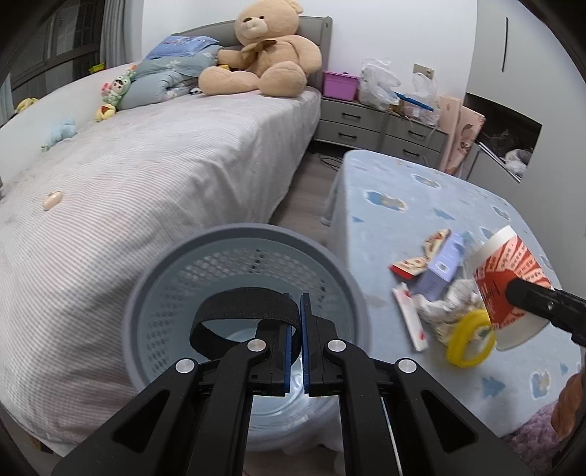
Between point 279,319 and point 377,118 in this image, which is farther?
point 377,118

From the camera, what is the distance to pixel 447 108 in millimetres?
1085

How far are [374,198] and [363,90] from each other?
1197 mm

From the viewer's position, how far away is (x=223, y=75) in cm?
84.3

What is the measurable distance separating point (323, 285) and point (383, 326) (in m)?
0.093

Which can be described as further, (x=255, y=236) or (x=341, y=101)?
(x=341, y=101)

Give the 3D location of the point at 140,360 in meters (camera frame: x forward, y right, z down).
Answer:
(0.170, -0.157, 0.113)

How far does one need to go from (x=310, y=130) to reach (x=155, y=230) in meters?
1.156

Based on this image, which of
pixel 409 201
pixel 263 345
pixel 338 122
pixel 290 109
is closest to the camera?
pixel 263 345

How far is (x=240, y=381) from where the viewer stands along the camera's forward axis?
0.059m

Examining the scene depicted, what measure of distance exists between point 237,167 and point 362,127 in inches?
48.01

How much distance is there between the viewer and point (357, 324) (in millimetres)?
208

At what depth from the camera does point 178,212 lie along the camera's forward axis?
1.033ft

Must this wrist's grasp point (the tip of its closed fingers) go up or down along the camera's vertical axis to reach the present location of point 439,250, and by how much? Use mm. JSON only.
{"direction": "up", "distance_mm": 34}

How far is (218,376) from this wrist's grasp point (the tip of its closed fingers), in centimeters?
7.4

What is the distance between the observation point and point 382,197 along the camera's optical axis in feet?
1.353

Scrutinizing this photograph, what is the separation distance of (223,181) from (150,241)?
21.2 cm

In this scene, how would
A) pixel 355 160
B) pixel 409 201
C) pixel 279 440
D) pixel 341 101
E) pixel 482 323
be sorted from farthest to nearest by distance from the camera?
pixel 341 101
pixel 355 160
pixel 409 201
pixel 482 323
pixel 279 440

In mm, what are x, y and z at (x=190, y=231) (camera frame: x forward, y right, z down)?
(346, -172, -30)

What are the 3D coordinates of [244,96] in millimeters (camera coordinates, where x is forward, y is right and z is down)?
(838, -228, -698)

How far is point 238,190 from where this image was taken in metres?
0.499

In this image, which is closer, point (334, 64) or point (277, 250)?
point (277, 250)

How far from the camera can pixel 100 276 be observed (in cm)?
18.9

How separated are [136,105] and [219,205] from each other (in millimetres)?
1273

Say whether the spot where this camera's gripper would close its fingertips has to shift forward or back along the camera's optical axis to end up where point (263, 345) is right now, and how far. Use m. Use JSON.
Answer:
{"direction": "back", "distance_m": 0.054}

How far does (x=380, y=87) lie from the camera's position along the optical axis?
1061 mm

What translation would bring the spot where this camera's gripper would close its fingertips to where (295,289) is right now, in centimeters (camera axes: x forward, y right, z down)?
(20.6, 0.1, 2.5)
